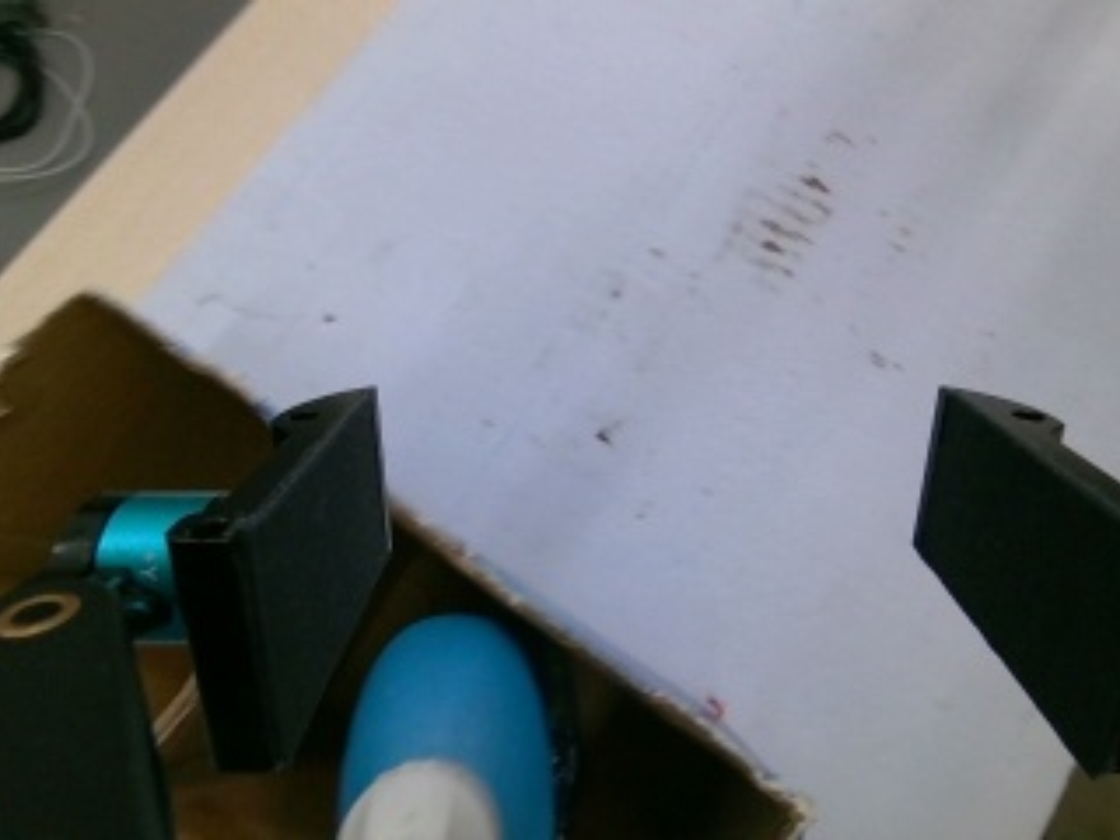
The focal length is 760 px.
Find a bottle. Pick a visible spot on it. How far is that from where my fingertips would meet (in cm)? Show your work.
Where the fingertips would meet: at (656, 433), depth ~ 11.2 cm
Bottle: at (449, 701), depth ~ 17.9 cm
Ahead = object depth - fingertip depth = 17.9 - 11.2 = 6.7 cm
Right of the fingertips ~ -4.3 cm
Down from the fingertips ~ 6.4 cm
Distance = sqrt(ahead**2 + right**2 + down**2) = sqrt(6.7**2 + (-4.3)**2 + 6.4**2) = 10.2 cm
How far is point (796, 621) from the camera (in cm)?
35.1
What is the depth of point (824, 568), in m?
0.358
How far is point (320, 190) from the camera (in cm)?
41.3
